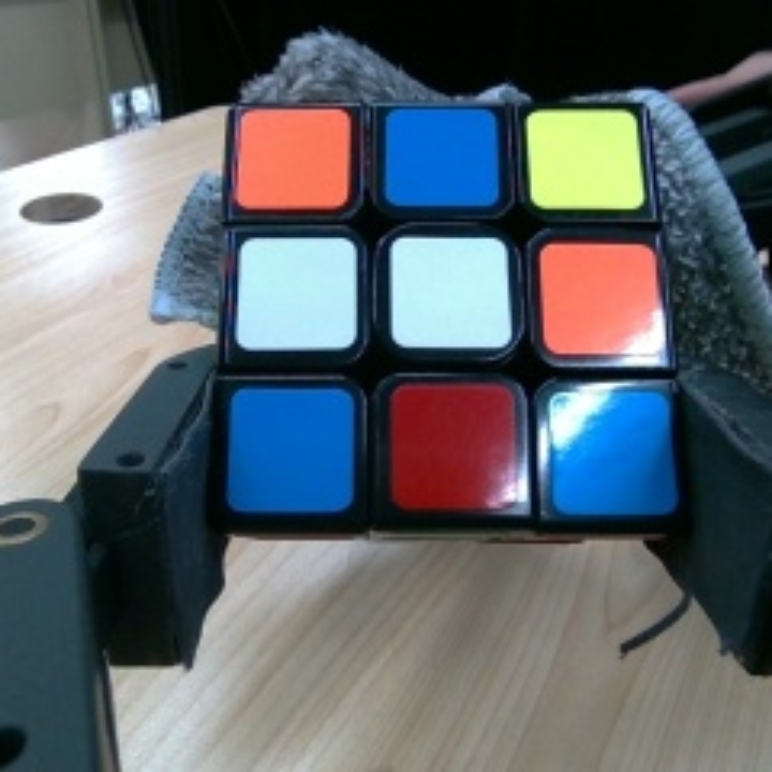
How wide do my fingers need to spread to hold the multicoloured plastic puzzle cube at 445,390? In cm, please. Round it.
6cm.
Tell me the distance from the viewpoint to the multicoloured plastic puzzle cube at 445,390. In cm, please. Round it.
9cm.
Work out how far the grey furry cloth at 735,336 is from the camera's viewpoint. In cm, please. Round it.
13cm.
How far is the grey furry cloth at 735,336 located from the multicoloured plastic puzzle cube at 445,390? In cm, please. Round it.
7cm.
